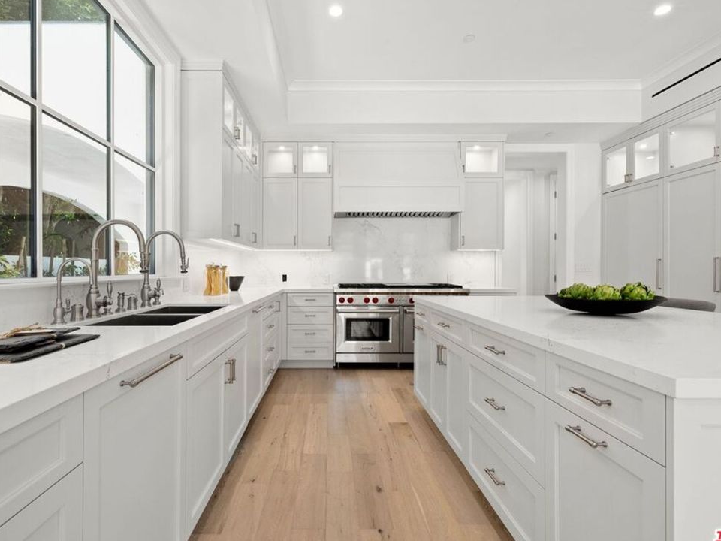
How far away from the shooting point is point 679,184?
3.83m

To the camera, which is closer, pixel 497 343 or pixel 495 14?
pixel 497 343

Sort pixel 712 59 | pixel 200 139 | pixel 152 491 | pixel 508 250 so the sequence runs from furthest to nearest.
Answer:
1. pixel 508 250
2. pixel 712 59
3. pixel 200 139
4. pixel 152 491

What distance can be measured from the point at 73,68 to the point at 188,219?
1.18m

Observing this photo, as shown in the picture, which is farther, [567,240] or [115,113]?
[567,240]

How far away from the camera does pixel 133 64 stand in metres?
2.25

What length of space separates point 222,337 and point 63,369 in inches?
40.4

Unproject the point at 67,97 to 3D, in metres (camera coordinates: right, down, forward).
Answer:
(-1.35, -0.80, 1.59)

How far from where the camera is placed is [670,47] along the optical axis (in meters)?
3.56

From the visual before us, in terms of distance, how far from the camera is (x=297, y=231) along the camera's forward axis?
4.29 meters

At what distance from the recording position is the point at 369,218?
15.3 feet

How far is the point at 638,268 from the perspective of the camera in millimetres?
4321

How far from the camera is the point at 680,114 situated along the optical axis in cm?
381

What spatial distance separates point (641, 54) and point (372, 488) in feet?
14.1

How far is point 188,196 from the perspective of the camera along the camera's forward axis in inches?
105

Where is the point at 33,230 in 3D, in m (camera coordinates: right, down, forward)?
(-1.30, -0.16, 1.35)

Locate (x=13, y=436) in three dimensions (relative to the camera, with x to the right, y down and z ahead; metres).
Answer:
(-0.54, 0.26, 0.52)

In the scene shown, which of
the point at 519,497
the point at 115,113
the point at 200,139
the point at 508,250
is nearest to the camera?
the point at 519,497

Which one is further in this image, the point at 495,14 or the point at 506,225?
the point at 506,225

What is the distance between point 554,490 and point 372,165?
12.3 feet

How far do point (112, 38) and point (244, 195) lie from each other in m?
1.64

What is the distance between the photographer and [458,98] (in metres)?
3.99

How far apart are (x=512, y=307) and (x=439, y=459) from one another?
37.7 inches
